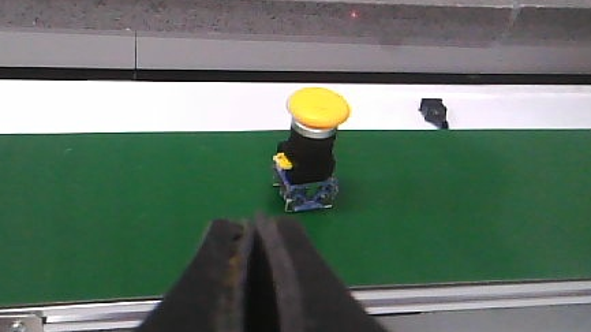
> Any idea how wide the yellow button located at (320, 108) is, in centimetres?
3.7
